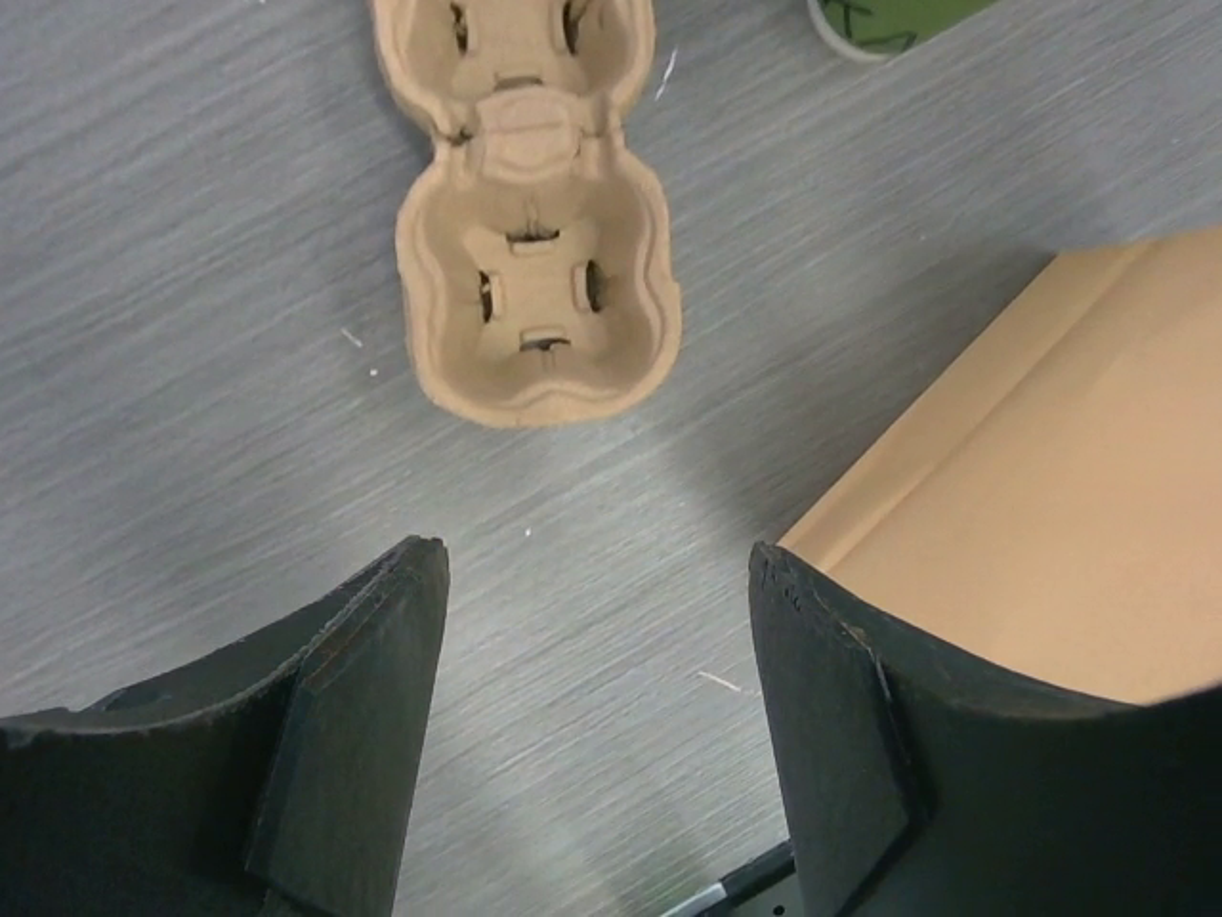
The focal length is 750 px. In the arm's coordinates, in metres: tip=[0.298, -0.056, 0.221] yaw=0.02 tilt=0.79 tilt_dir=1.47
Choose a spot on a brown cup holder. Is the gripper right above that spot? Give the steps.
Brown cup holder: at (531, 234)
Going straight down, the gripper lands at: (546, 461)
Offset right in the image ≈ -0.007 m
Offset up in the image ≈ 0.099 m
Image right, in the arm's axes = (cos(yaw), sin(yaw)) = (cos(0.02), sin(0.02)) = (1.000, 0.020)
Image up, in the arm's axes = (-sin(yaw), cos(yaw)) = (-0.020, 1.000)
Move = offset right · image right + offset up · image up = -0.007 · (1.000, 0.020) + 0.099 · (-0.020, 1.000) = (-0.009, 0.099) m
New position = tip + move = (0.298, -0.056) + (-0.009, 0.099) = (0.289, 0.043) m
Length of the move = √((-0.009)² + 0.099²) = 0.099 m
Lined up (within 0.02 m)? 0.099 ≥ 0.02, so no
